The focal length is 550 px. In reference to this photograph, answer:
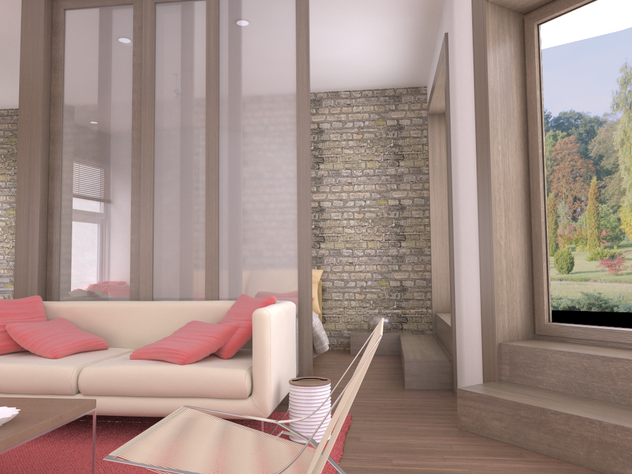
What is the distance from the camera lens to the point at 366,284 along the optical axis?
22.1 ft

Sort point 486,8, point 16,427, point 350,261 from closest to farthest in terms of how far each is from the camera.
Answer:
1. point 16,427
2. point 486,8
3. point 350,261

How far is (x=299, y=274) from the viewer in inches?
157

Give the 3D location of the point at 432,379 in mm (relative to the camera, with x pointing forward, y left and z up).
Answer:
(4395, -939, -1142)

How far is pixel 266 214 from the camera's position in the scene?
4.06 meters

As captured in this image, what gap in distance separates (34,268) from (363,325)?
12.5 feet

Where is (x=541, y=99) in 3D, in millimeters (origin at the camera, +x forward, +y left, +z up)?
(3747, -1544, 940)

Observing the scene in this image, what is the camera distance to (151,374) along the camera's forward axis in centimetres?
299

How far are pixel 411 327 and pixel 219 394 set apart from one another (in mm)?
4060

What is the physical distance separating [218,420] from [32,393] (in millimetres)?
1486

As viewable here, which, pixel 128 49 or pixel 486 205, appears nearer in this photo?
pixel 486 205

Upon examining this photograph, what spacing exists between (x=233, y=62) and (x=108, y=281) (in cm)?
195

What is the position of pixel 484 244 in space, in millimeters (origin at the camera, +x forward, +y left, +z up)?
(3630, -1120, -51)

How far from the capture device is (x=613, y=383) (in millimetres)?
2916

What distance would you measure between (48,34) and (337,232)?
376 centimetres

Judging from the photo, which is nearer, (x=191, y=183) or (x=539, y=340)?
(x=539, y=340)

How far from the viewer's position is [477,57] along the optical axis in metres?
3.72

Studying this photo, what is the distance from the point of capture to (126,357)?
3.38 metres

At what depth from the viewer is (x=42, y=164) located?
433 cm

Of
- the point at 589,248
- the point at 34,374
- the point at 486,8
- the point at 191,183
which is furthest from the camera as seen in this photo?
the point at 191,183

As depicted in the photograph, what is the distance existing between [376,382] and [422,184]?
9.50 feet

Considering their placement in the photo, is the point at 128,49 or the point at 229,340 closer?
the point at 229,340

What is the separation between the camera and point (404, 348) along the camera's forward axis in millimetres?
5055
